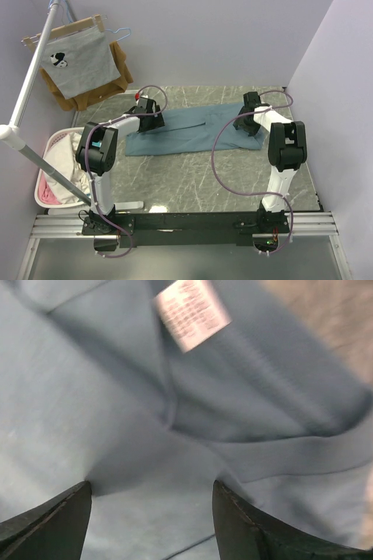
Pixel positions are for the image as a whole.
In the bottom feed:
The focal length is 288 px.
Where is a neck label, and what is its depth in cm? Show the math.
Position in the image: (193, 313)
Edges: (166, 327), (215, 294)
Size in the image = sqrt((215 - 166)^2 + (327 - 294)^2) = 59 px
Actual size: about 2.4 cm
Distance = focal length * actual size / size in the image = 288 * 2.4 / 59 = 11.7 cm
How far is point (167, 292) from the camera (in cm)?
11.8
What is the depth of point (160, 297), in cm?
12.0
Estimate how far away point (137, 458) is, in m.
0.150
